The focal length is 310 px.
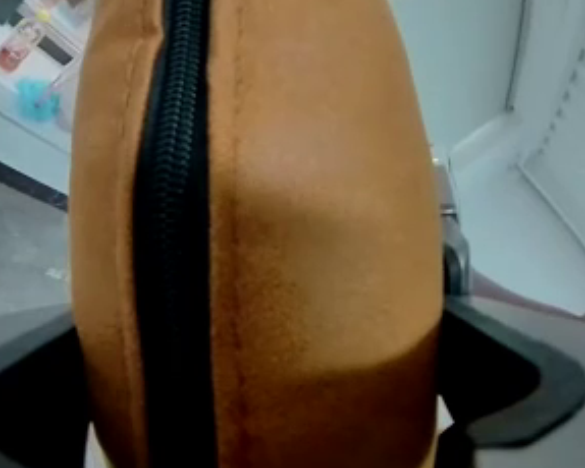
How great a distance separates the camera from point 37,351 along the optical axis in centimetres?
5.9

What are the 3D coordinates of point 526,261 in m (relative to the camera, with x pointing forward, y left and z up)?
(2.902, -2.456, -0.402)

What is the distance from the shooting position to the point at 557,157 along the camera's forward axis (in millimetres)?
2543

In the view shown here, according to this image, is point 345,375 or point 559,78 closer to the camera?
point 345,375

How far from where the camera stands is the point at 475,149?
248.4cm

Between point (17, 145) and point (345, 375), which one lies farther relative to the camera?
point (17, 145)

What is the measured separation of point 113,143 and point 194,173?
2.1cm

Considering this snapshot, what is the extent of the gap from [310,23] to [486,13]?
203.5cm

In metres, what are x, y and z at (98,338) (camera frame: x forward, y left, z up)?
(0.070, 0.047, -0.028)

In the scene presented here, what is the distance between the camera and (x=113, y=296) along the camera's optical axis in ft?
0.218

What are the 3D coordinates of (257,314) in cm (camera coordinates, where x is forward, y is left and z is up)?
(6.8, 0.7, -1.8)

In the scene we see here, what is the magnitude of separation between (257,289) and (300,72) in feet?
0.170

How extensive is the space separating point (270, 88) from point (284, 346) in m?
0.059

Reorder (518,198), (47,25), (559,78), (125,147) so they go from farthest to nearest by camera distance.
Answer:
1. (518,198)
2. (559,78)
3. (47,25)
4. (125,147)

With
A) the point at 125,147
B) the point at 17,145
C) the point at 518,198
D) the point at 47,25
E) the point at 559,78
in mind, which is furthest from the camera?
the point at 518,198

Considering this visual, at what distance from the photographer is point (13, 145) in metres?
0.742

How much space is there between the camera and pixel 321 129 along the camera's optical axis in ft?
0.227

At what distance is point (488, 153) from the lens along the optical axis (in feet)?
8.269

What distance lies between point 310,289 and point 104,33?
8.5 cm

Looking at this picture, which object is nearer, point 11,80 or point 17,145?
point 11,80

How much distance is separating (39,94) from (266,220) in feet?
3.340

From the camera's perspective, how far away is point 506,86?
2.053 meters

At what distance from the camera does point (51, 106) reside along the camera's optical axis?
706 mm
